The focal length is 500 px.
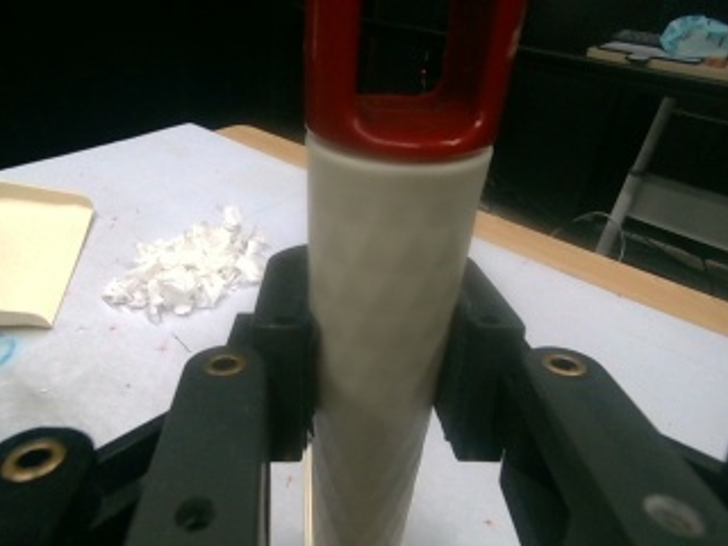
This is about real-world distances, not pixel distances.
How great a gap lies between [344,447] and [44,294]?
0.35m

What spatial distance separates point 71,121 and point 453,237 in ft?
4.74

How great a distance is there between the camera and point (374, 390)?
8.3cm

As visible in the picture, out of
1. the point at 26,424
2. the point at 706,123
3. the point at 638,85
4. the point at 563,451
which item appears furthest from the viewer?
the point at 706,123

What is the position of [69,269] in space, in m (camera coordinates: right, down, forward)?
(-0.238, -0.003, 0.381)

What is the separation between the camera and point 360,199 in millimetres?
67

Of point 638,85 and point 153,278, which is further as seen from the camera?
point 638,85

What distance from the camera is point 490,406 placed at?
8.1 centimetres

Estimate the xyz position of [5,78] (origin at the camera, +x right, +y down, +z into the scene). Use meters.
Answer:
(-0.839, -0.457, 1.090)

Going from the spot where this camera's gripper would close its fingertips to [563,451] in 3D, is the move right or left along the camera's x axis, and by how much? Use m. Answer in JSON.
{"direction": "right", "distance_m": 0.023}

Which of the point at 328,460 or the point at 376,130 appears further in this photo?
the point at 328,460

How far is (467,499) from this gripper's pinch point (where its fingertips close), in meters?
0.19

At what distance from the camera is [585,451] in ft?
0.18

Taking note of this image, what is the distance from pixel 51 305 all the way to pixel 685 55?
1306 mm

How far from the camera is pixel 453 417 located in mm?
83

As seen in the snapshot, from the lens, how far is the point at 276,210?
0.51 metres

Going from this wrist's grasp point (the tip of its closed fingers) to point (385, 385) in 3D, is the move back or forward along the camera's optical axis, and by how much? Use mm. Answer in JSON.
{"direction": "back", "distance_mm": 30}

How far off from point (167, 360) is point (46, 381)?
2.83 inches

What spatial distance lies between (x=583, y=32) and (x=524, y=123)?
0.34 metres

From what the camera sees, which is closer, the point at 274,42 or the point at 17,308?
the point at 17,308

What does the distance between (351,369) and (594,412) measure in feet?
0.12

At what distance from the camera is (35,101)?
1.15 m

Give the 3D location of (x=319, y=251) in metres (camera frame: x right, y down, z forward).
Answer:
(-0.007, -0.003, 0.076)

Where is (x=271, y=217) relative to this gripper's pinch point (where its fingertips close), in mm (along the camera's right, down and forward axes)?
(-93, -63, 380)

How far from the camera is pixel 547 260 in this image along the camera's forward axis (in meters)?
0.51

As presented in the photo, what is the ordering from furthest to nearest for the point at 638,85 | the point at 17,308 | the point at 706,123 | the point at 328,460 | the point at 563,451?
1. the point at 706,123
2. the point at 638,85
3. the point at 17,308
4. the point at 328,460
5. the point at 563,451

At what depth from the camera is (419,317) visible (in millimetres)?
77
